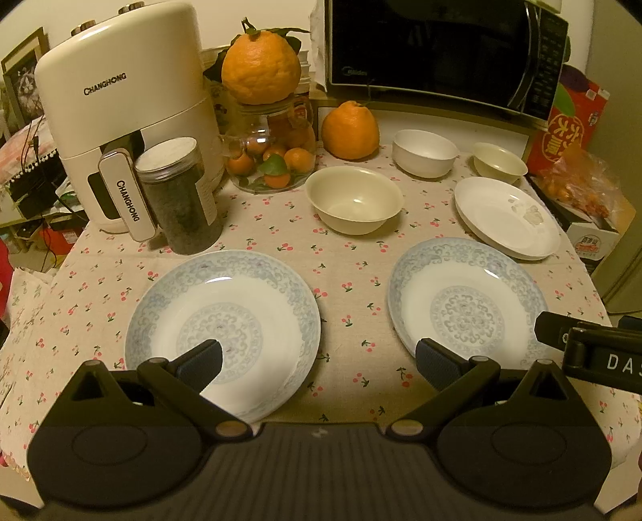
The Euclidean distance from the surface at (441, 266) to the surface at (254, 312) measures 0.193 metres.
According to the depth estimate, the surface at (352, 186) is 0.362 metres from the camera.
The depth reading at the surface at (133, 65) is 0.204 metres.
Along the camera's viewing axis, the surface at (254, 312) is 0.260 metres out.
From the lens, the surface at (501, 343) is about 0.234 metres away.
